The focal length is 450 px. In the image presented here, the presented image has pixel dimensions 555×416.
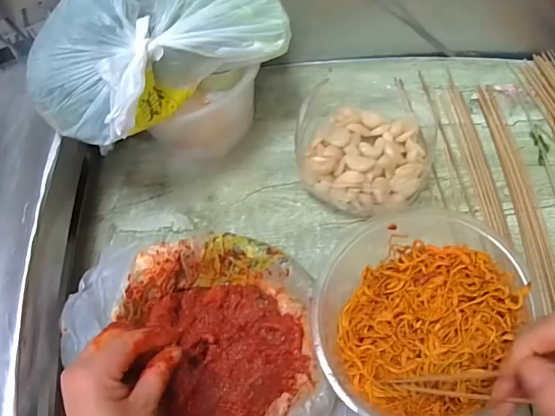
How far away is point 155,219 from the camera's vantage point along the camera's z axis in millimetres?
514

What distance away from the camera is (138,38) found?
387 mm

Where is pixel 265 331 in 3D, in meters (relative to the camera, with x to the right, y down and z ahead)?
(-0.012, 0.117, 0.412)

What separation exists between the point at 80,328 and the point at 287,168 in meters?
0.289

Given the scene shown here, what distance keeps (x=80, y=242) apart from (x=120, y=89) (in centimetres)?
24.5

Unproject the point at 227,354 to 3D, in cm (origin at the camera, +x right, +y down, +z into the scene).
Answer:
(-4.8, 13.8, 40.6)

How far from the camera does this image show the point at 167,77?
0.419 meters

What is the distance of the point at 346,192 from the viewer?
1.485 ft

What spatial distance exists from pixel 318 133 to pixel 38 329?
0.364 metres

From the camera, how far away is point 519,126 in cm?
51.0

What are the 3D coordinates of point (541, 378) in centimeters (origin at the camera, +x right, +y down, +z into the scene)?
(13.7, 8.5, 18.9)

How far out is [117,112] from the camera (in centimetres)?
32.9

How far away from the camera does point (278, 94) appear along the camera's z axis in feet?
1.905

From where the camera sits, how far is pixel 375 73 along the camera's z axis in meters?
0.576

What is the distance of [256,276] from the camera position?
414 millimetres
